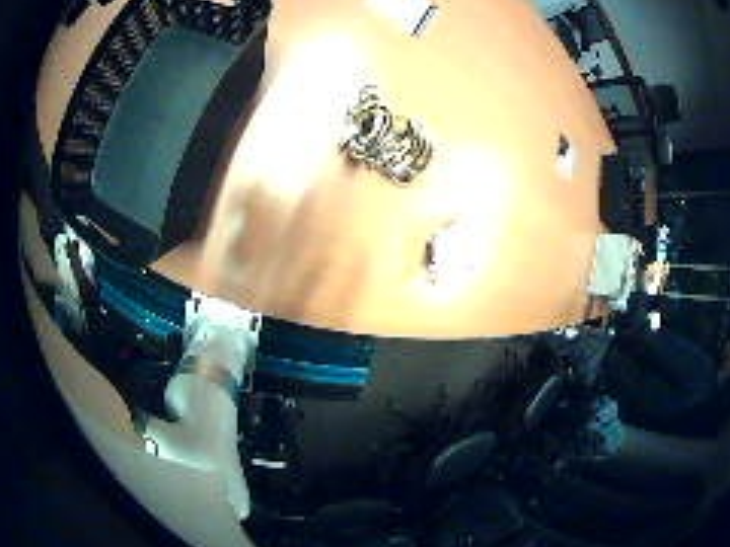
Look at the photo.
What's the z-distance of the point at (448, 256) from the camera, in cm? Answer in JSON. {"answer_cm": 39.9}
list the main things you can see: orange-tan tabletop, dark-rimmed container, striped object, small white items, white and blue hardware
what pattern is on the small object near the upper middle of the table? It has dark and light stripes.
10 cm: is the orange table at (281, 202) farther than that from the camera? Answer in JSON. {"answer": true}
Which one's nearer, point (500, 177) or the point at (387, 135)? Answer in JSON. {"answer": "point at (387, 135)"}
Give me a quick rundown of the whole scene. Fisheye view of a brightly lit orange-tan tabletop with a few small items on it and a dark-rimmed container at the upper left. White, black and blue hardware runs along the lower left. The surroundings are dark, with some frames or equipment on the right.
